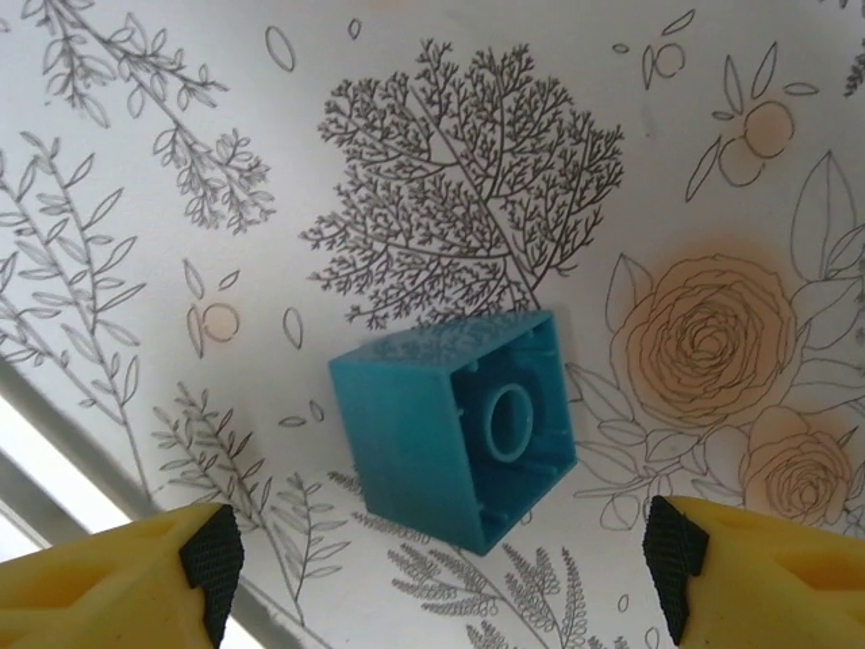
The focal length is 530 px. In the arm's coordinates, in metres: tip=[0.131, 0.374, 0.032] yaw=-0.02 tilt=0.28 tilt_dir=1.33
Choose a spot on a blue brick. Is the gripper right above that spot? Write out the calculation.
Blue brick: pixel (453, 426)
Where the gripper would land: (443, 525)
Gap right in the image ~ 0.001 m
Gap up in the image ~ 0.022 m
Image right, in the arm's axes = (cos(yaw), sin(yaw)) = (cos(-0.02), sin(-0.02)) = (1.000, -0.020)
Image up, in the arm's axes = (-sin(yaw), cos(yaw)) = (0.020, 1.000)
Move = gap right * image right + gap up * image up = 0.001 * (1.000, -0.020) + 0.022 * (0.020, 1.000) = (0.001, 0.022) m
Target = tip + move = (0.131, 0.374) + (0.001, 0.022) = (0.132, 0.396) m
Distance to move = sqrt(0.001**2 + 0.022**2) = 0.022 m
Lined up (within 0.02 m)? 0.022 >= 0.02, so no
